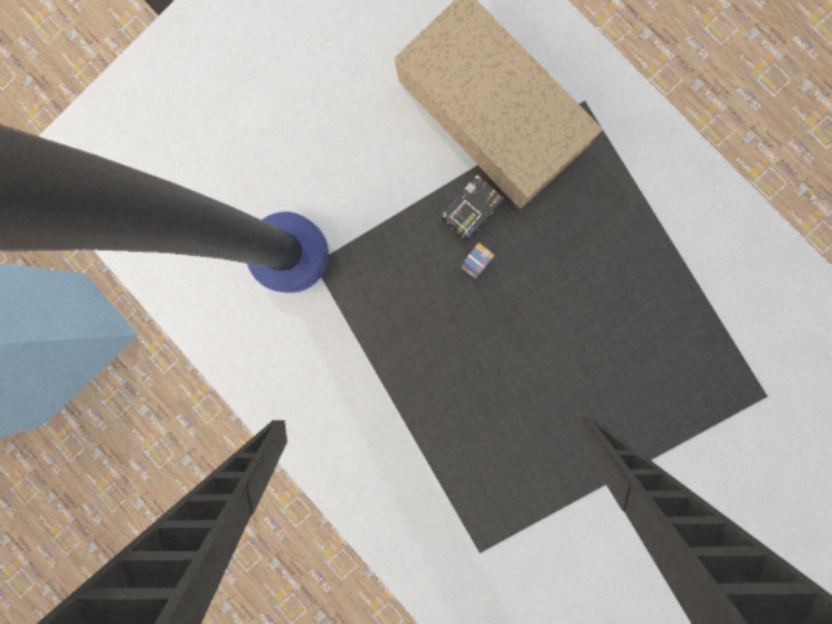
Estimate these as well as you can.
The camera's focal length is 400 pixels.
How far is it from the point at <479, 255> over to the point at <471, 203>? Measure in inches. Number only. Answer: 3
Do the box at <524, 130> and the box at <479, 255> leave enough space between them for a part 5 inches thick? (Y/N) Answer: N
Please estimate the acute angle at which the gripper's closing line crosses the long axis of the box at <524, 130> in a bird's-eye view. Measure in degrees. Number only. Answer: 48
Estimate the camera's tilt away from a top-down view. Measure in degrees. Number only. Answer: 4
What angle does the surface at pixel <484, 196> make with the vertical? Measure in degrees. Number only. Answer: 90
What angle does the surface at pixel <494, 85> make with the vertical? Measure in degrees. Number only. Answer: 90
